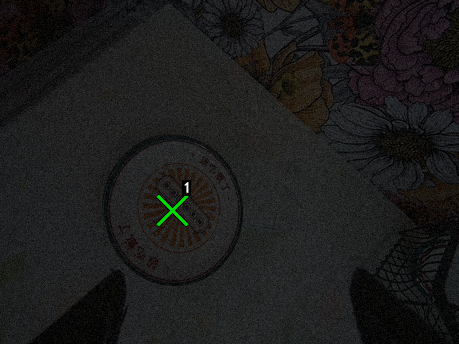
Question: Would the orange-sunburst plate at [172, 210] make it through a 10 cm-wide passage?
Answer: No

